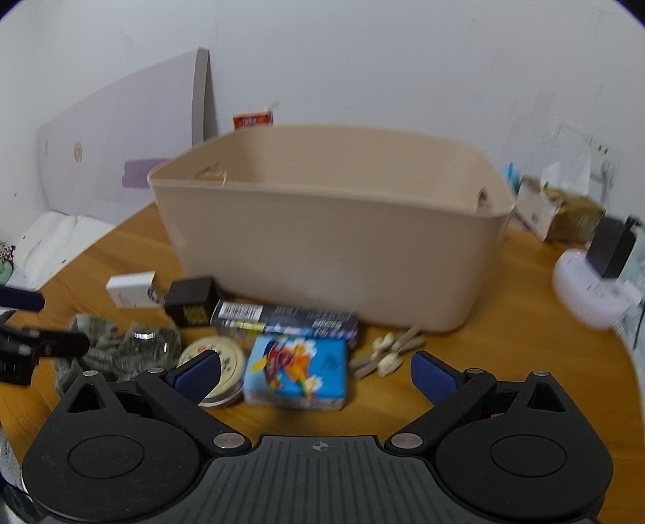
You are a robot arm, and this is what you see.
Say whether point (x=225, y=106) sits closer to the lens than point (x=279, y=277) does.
No
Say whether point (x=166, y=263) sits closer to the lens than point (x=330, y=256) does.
No
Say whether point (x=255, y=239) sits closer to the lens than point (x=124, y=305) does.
Yes
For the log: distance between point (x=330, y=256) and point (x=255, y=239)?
Approximately 5.4 cm
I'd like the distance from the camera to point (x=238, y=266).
Approximately 23.1 cm
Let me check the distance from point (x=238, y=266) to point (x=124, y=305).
Approximately 14.3 cm
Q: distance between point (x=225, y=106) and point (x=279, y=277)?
Approximately 64.2 cm
